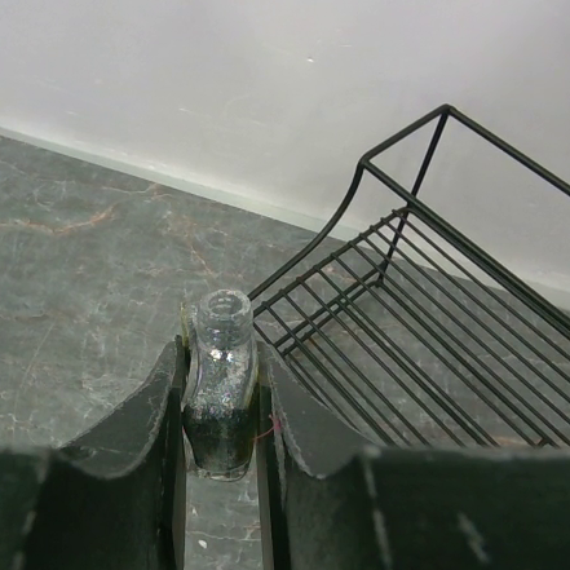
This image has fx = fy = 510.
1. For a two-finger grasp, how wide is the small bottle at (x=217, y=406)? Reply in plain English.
Somewhere near 1.6 centimetres.
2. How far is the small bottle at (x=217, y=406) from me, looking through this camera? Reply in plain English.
I'd estimate 11.5 centimetres.
